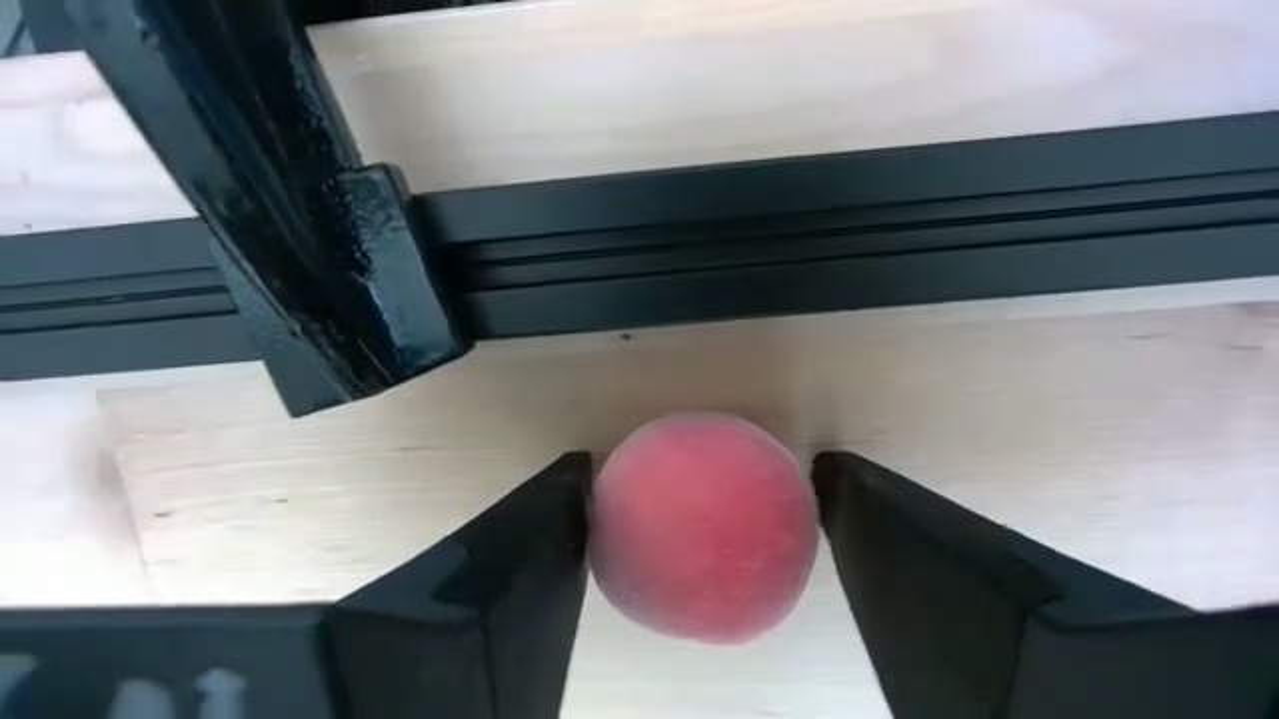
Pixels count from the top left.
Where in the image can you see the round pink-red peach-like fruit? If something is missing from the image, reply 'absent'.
(704,524)

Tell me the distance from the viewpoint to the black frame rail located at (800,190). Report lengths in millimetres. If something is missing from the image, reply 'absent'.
About 90 millimeters

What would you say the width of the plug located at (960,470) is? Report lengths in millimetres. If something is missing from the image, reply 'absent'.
absent

